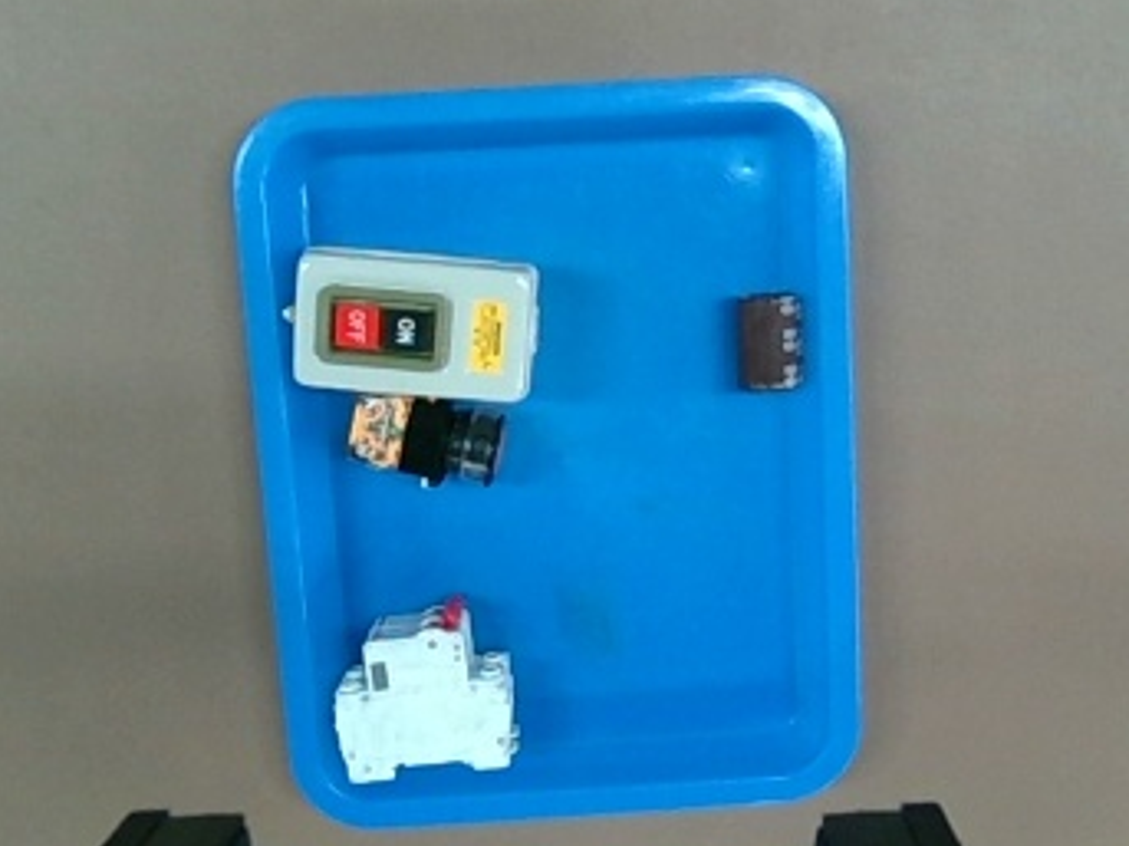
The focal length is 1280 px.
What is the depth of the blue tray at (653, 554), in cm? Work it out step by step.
True size ≈ 32.9 cm
Opposite edges: (535, 91), (573, 814)
Size in the image = √((573 - 535)² + (814 - 91)²) = 724 px
Depth = focal length · true size / size in the image = 1280 · 32.9 / 724 = 58.2 cm
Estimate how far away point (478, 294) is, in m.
0.53
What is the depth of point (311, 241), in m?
0.57
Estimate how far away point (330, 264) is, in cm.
52.6
